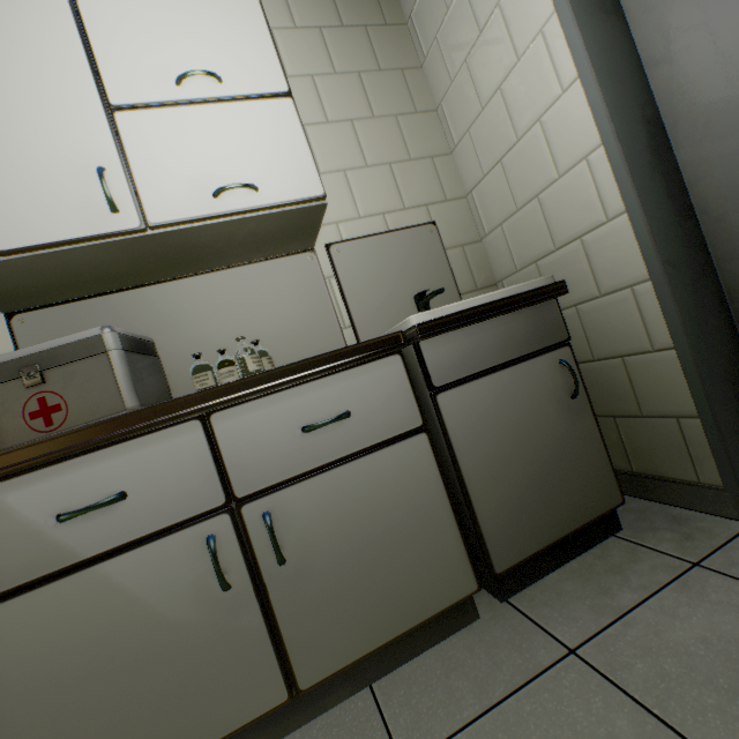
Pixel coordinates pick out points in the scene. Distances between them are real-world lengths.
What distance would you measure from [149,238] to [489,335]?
1.17m

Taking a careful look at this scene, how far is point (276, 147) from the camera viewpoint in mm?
1298

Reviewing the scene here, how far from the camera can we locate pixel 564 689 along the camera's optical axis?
0.87 meters

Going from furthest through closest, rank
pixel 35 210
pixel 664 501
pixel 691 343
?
pixel 664 501, pixel 691 343, pixel 35 210

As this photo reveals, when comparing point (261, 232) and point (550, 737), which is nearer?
point (550, 737)

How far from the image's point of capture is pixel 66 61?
1144 mm

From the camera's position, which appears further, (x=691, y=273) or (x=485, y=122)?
(x=485, y=122)

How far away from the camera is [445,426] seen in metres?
1.19

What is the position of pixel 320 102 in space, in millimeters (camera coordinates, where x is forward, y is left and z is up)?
(1821, 242, 1318)

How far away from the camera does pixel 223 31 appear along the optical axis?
129cm

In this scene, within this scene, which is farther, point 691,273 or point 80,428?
point 691,273

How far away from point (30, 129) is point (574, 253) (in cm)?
191

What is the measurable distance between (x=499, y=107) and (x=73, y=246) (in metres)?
1.74

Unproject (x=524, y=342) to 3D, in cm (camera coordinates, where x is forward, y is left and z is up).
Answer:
(130, -55, 10)

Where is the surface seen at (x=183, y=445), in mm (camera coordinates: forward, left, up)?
(970, 490, -199)

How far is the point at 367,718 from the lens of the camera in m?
0.97

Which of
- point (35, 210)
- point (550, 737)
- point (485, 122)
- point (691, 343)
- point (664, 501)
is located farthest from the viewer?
point (485, 122)

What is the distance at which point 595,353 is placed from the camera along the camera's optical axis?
5.14 ft

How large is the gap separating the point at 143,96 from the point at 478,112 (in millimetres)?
1404

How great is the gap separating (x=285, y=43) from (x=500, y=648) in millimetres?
2622

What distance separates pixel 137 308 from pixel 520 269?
1.72 m

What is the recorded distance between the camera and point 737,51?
1084 mm

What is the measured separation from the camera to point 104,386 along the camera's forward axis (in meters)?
1.04
